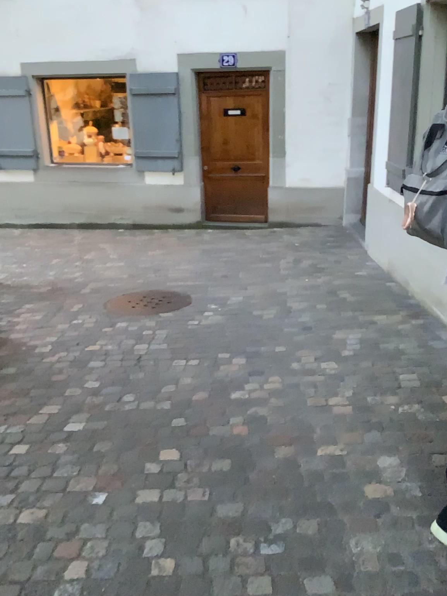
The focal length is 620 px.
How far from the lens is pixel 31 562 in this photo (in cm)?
210

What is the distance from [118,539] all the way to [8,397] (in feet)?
5.06

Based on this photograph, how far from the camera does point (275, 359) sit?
148 inches

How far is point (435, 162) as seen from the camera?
1720mm

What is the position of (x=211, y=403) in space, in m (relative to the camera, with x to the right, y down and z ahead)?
(-0.06, 0.54, 3.23)

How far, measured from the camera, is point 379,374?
3434 millimetres

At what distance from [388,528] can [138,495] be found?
940 millimetres

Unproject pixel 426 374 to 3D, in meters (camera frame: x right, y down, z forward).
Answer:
(1.10, 0.41, 3.38)

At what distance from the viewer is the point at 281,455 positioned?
8.76ft

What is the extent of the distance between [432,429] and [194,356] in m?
1.59

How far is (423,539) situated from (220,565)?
0.68 m

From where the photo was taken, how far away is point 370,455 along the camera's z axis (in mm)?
2605

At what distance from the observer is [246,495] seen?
2.39 m

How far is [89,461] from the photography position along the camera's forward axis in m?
2.72

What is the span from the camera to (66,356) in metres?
4.03

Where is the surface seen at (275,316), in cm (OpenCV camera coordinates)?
(38, 13, 462)
